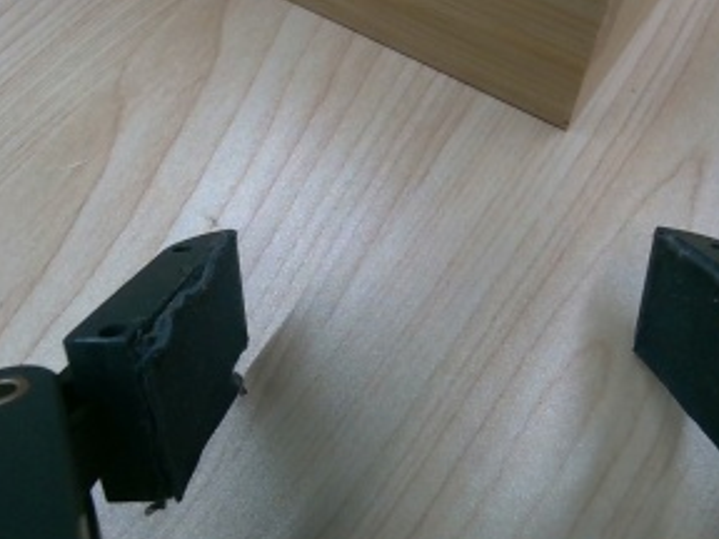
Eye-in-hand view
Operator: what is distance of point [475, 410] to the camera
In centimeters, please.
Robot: 9.7 cm
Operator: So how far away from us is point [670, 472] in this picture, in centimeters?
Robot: 8.8 cm
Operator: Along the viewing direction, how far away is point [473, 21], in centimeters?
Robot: 11.0 cm
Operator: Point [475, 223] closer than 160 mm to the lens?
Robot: yes
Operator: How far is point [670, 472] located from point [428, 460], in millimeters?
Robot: 42 mm
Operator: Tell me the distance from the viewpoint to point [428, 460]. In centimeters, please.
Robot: 9.5 cm
